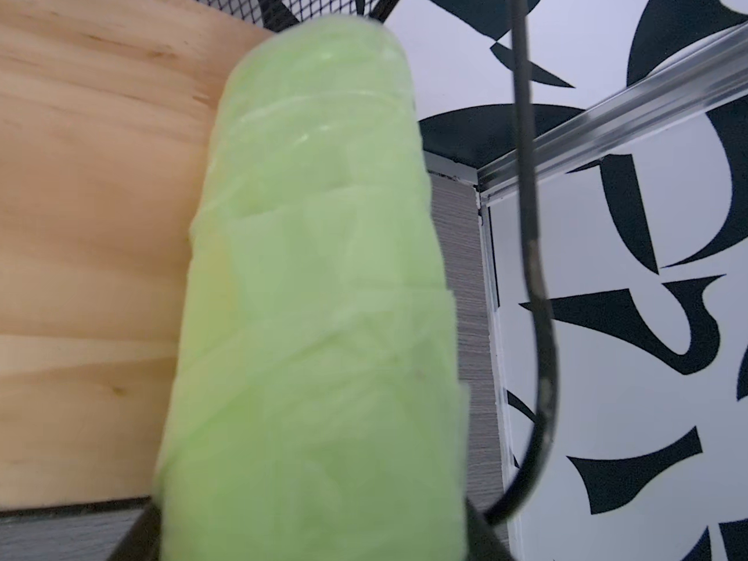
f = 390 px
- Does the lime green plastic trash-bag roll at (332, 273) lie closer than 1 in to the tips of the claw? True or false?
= False
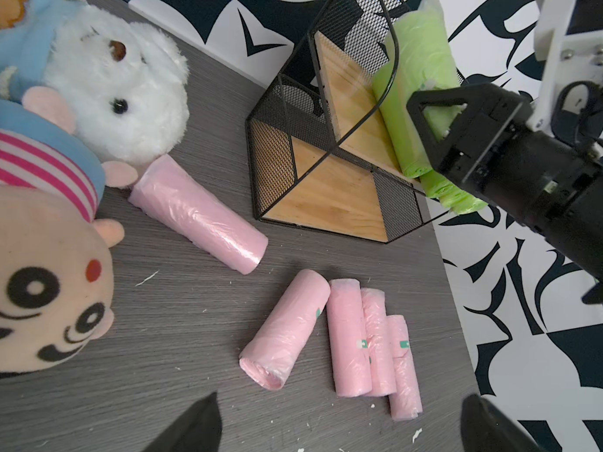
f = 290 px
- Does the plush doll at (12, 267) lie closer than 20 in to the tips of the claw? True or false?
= True
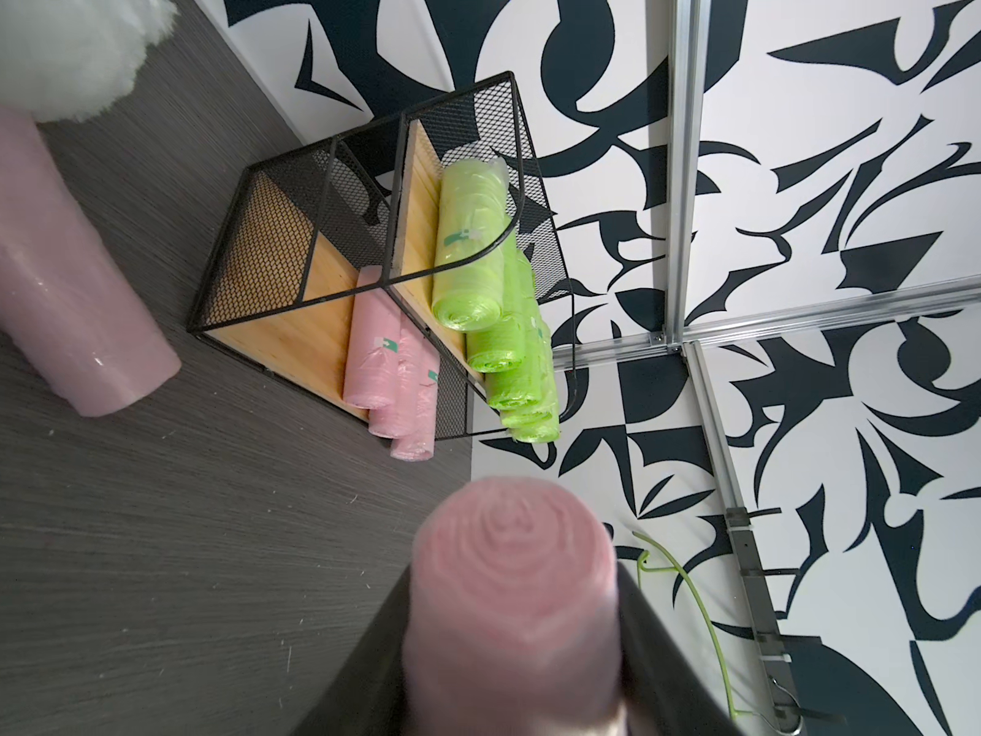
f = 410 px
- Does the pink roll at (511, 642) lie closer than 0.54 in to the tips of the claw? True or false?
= False
